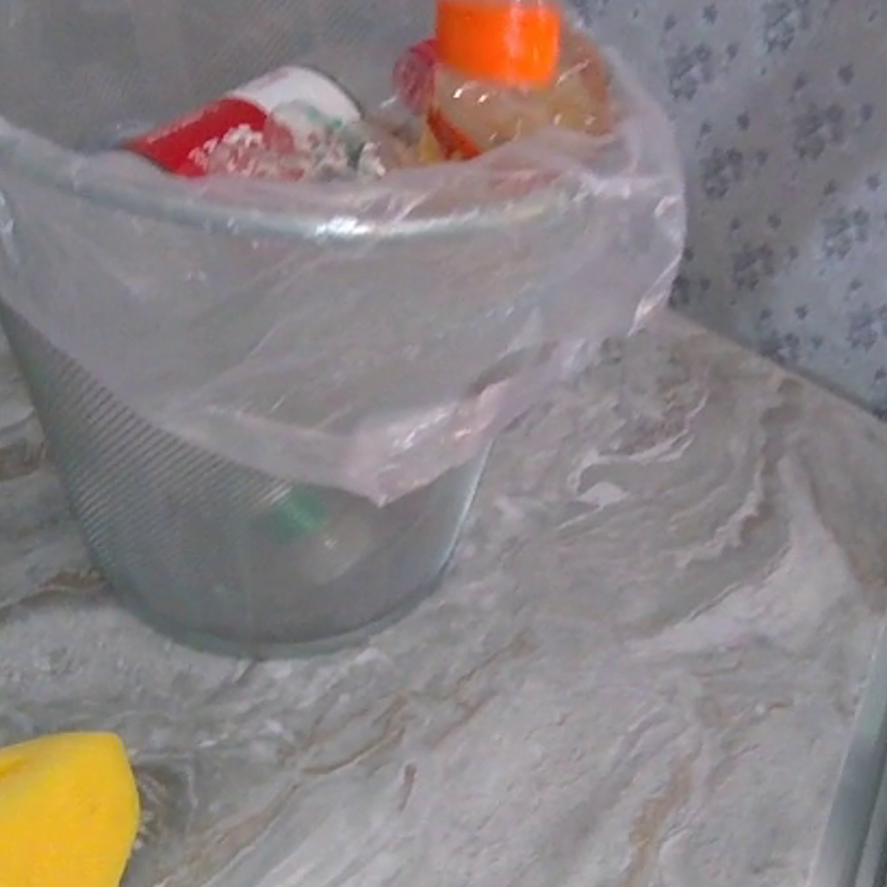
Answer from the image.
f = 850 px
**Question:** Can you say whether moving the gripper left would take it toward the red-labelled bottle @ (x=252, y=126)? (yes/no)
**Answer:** yes

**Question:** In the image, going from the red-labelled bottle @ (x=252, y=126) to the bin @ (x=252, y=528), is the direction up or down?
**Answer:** down

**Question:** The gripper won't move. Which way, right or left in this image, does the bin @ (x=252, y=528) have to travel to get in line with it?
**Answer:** right

